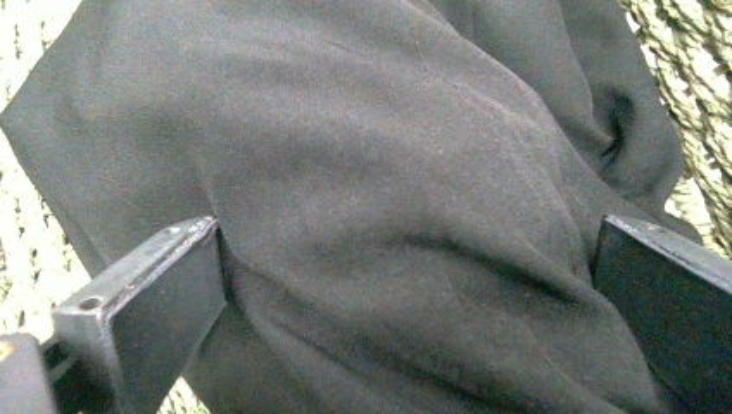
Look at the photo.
Query: Is point column 302, row 147 more than 11 centimeters from where the picture was taken? Answer in JSON.
Result: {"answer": false}
Query: What's the straight distance from point column 270, row 244 over to point column 359, row 230 in centimeters? Answer in JSON.
Result: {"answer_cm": 2.1}
Query: Estimate how far from the lens point column 220, row 273 is. Report lengths in centimeters. Answer in JSON.
Result: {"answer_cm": 8.9}
Query: What's the camera's distance to point column 157, row 197 in centimeters? Answer in JSON.
Result: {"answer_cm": 9.5}
Query: Please estimate how far point column 292, row 128 lies from point column 220, row 273. Report lengths in centimeters. Answer in JSON.
Result: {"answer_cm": 3.8}
Query: How far off is point column 152, row 244 from whoever took this picture in centimeters? Answer in JSON.
Result: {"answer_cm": 7.8}
